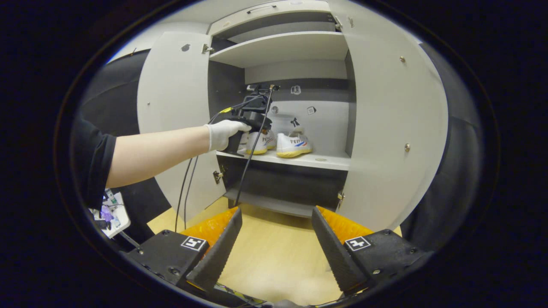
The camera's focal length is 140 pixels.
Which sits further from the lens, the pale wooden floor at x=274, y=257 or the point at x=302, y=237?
The point at x=302, y=237
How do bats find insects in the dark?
Many bats use echolocation, making high-pitched calls and listening for the echoes that bounce off insects.
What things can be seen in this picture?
There is an open cabinet with shelves, a pair of shoes, a gloved hand holding a black device with cables, two orange and black gripper jaws, and a wooden floor.
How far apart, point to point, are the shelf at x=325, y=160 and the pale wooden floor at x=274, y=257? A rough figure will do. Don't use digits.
Forty-one centimetres
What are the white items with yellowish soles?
Shoes
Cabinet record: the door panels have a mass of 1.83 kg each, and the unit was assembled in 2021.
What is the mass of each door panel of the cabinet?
1.83 kg
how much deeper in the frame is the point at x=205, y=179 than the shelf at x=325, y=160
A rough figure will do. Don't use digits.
Six centimetres
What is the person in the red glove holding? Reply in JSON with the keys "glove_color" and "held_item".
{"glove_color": "white", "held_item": "black device with cables"}
